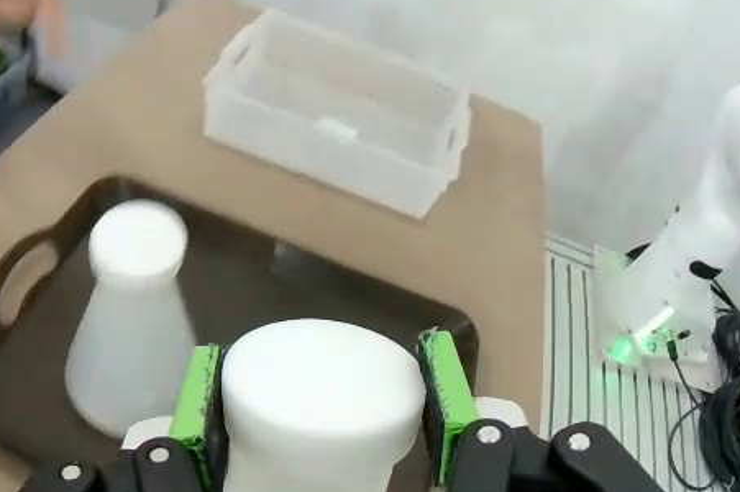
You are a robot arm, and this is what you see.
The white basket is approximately 28.2 cm in width.
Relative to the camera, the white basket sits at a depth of 78.2 cm.
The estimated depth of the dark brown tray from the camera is 53.3 cm.
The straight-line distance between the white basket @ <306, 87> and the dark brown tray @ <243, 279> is 34.1 cm.
